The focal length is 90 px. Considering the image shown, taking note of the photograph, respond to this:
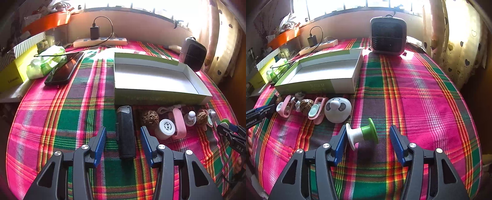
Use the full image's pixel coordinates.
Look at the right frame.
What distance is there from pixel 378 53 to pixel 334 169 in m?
0.32

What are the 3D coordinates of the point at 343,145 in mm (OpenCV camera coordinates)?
(-26, 45, 92)

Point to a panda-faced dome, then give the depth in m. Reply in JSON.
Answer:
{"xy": [337, 110], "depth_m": 0.129}

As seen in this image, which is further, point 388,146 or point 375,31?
point 375,31

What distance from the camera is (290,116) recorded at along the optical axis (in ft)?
0.47

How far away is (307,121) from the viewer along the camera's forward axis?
0.14 metres

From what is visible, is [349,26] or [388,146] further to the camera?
[349,26]

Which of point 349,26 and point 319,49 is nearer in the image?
point 319,49

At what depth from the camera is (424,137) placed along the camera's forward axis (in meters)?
0.11

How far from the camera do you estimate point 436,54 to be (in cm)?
30.3

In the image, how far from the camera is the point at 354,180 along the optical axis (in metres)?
0.08

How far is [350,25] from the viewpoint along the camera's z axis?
0.44m

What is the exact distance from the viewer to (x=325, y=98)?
143 millimetres

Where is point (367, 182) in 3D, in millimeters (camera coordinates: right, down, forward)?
(0, 93, 81)

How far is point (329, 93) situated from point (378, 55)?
0.21 metres

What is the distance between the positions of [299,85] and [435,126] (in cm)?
26.4

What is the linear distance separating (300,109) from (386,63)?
23.4 cm

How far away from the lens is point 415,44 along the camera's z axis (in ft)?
1.06
